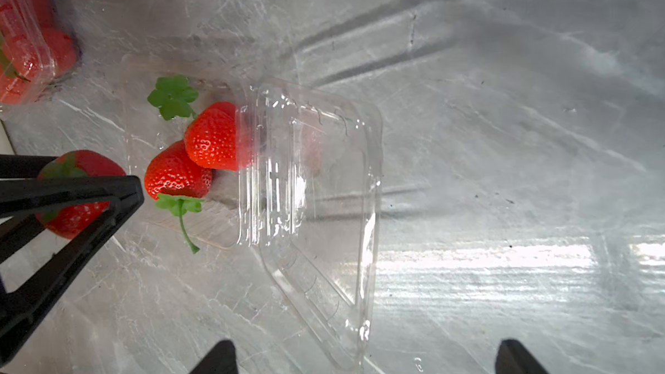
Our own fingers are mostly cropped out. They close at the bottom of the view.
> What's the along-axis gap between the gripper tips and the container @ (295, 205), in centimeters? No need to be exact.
13cm
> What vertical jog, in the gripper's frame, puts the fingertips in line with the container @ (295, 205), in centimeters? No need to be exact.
down: 5cm
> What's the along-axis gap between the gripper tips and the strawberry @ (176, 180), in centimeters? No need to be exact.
14cm
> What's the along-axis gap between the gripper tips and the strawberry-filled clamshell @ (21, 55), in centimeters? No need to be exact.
20cm
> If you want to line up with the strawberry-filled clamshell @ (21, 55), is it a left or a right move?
left
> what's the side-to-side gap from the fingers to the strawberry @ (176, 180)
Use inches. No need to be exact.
left: 5in
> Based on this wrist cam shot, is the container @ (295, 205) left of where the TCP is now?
yes
